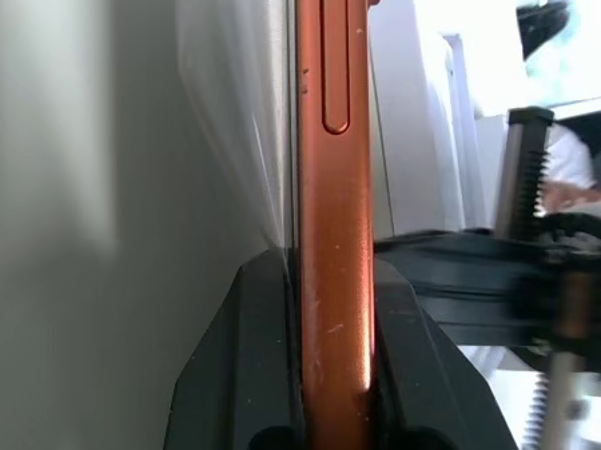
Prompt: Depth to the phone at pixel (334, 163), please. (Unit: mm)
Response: 66 mm.

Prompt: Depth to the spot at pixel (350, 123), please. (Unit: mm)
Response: 67 mm.

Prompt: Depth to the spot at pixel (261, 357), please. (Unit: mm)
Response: 64 mm.

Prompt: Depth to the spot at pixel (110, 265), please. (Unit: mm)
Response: 89 mm.

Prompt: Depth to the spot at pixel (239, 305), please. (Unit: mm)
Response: 75 mm.

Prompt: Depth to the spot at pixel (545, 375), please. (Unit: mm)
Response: 156 mm.

